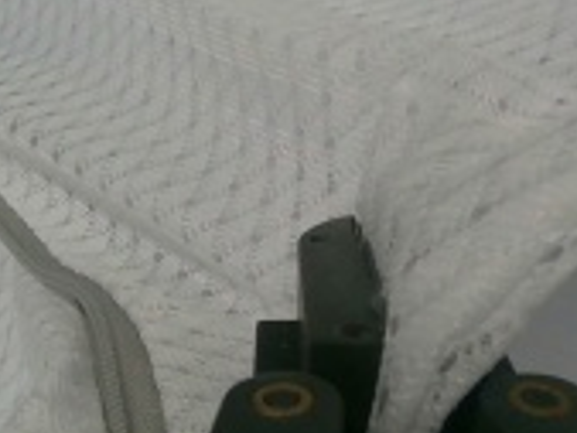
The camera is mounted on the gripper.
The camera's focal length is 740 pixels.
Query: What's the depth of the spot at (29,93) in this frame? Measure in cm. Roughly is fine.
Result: It's 20 centimetres away.
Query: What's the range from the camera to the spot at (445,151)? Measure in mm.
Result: Roughly 122 millimetres from the viewpoint.
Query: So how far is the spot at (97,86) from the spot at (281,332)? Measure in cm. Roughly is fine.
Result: I get 12 centimetres.
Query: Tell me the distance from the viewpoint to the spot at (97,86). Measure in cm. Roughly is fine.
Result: I'd estimate 19 centimetres.
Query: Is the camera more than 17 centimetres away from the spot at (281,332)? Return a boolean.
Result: false
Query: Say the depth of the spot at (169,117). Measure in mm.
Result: The camera is 179 millimetres from the spot at (169,117).
